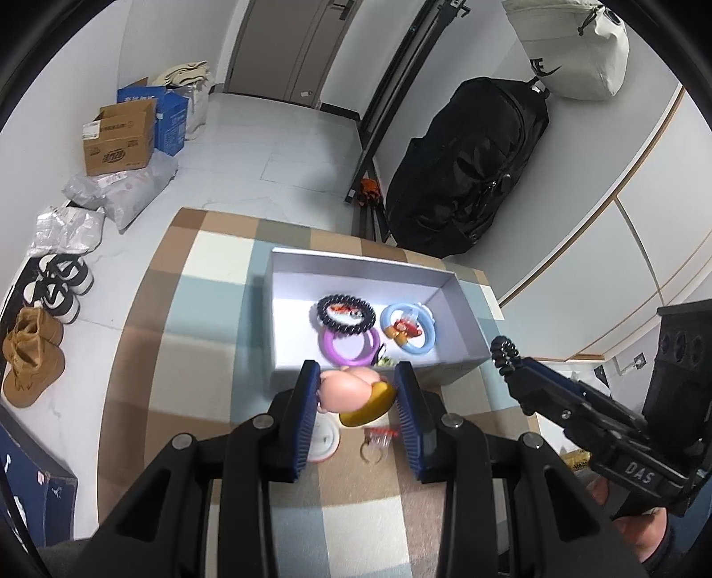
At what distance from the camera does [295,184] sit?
111.4 centimetres

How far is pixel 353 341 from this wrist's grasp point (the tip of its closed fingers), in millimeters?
113

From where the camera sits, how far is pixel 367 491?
0.567ft

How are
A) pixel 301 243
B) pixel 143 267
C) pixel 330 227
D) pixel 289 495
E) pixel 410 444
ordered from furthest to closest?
pixel 330 227
pixel 143 267
pixel 301 243
pixel 289 495
pixel 410 444

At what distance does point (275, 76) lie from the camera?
161.8 centimetres

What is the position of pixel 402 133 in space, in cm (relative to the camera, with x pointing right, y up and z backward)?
(21.2, 75.6, -104.2)

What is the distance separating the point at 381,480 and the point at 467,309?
0.563ft

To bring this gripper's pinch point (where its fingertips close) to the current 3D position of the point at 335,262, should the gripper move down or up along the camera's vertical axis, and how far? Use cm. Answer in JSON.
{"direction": "up", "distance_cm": 6.8}

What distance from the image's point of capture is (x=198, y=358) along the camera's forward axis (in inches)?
7.30

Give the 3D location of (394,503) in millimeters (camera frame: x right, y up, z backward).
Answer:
(31, -158, -172)

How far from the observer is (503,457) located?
63mm

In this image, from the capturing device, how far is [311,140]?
1.471 metres

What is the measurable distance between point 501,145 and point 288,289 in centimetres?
41.7

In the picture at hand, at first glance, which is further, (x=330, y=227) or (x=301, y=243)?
(x=330, y=227)

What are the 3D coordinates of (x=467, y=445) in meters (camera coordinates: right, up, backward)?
(0.031, -0.040, -0.065)

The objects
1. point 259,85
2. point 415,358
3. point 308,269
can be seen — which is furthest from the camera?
point 259,85

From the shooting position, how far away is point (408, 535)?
156mm

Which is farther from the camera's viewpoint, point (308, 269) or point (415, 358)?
point (415, 358)

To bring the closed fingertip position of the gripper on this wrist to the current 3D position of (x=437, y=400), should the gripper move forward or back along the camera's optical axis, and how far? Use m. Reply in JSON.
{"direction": "back", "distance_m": 0.039}

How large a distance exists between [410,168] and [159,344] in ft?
1.961

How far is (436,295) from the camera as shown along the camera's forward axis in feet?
0.949

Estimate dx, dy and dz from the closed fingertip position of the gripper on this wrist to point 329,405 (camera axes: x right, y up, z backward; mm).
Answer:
(-11, -7, 24)

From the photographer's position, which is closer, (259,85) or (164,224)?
(164,224)

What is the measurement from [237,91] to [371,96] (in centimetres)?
116.7

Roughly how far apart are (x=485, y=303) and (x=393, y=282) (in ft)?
0.614

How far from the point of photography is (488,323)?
342mm

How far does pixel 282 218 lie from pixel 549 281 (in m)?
0.873
